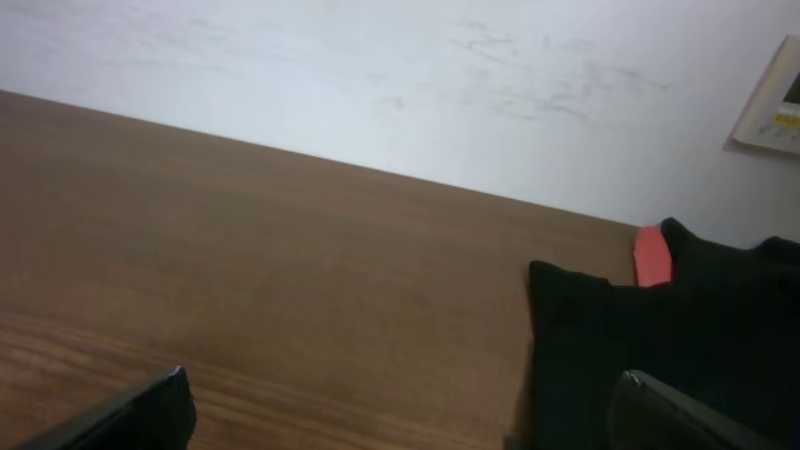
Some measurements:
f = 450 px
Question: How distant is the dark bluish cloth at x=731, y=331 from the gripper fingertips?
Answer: 0.441 m

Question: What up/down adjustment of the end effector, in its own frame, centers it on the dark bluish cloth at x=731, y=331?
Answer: down by 0.186 m

